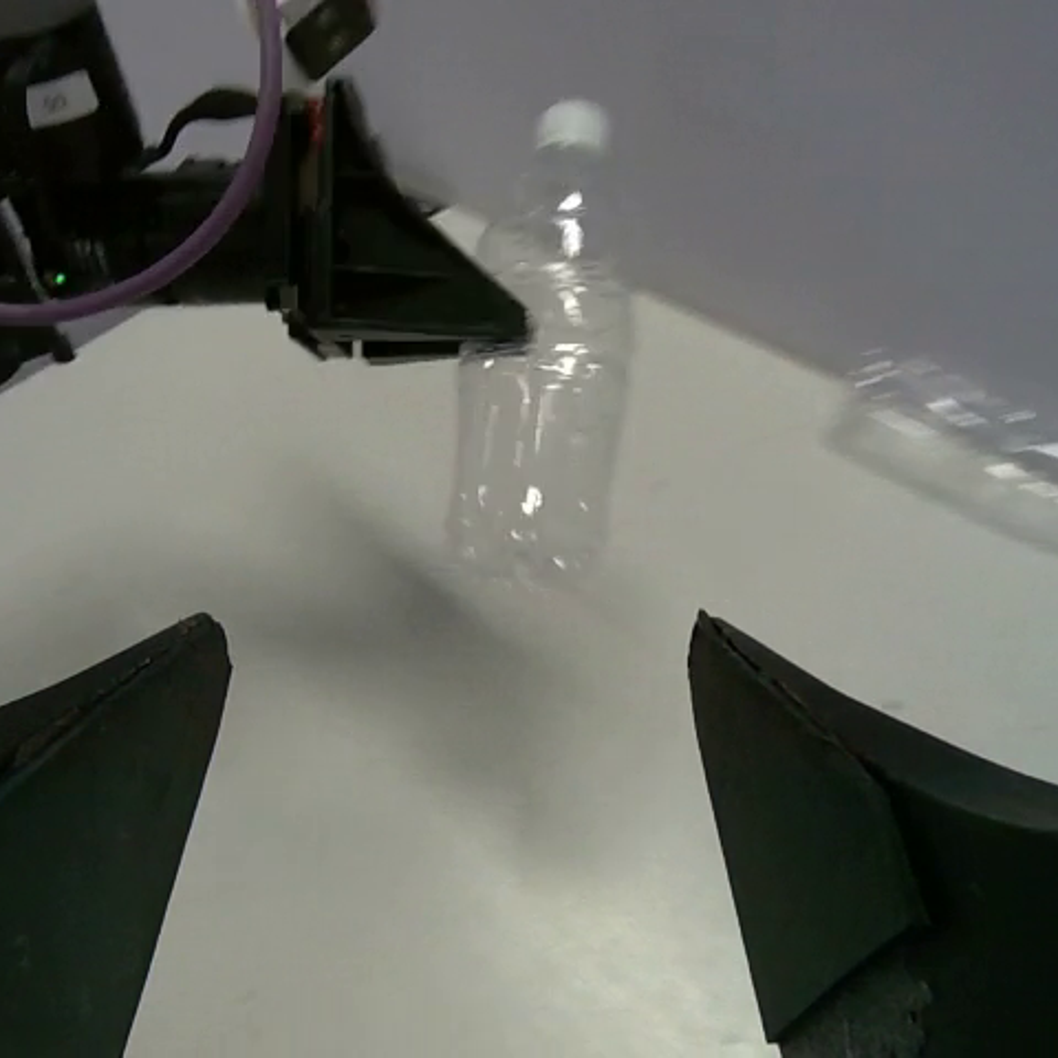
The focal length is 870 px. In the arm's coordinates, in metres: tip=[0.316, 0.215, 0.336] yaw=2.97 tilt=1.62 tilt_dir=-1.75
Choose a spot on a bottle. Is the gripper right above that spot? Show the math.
Bottle: at (541, 402)
Going straight down, the gripper lands at: (561, 1052)
Offset right in the image: about 0.013 m, ignoring height (the point only appears left of the landing spot because of the viewpoint)
Offset up in the image: about 0.179 m
Image right, in the arm's axes = (cos(yaw), sin(yaw)) = (cos(2.97), sin(2.97)) = (-0.985, 0.171)
Image up, in the arm's axes = (-sin(yaw), cos(yaw)) = (-0.171, -0.985)
Move = offset right * image right + offset up * image up = 0.013 * (-0.985, 0.171) + 0.179 * (-0.171, -0.985) = (-0.043, -0.174) m
Target = tip + move = (0.316, 0.215) + (-0.043, -0.174) = (0.273, 0.041) m
Distance to move = sqrt((-0.043)^2 + (-0.174)^2) = 0.179 m
Lined up (within 0.02 m)? 0.179 >= 0.02, so no
